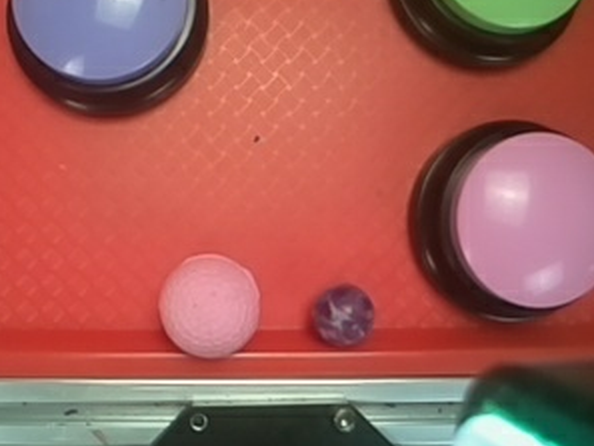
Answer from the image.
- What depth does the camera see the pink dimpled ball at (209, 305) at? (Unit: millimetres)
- It's about 261 millimetres away.
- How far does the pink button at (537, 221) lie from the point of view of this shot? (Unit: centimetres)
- The depth is 26.9 centimetres.
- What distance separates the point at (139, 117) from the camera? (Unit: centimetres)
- The point at (139, 117) sits about 28.5 centimetres away.
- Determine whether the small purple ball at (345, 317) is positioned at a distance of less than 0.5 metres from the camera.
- Yes.
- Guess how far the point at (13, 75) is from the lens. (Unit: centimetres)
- It's 27.8 centimetres away.
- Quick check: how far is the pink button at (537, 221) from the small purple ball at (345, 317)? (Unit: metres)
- Close to 0.084 metres.
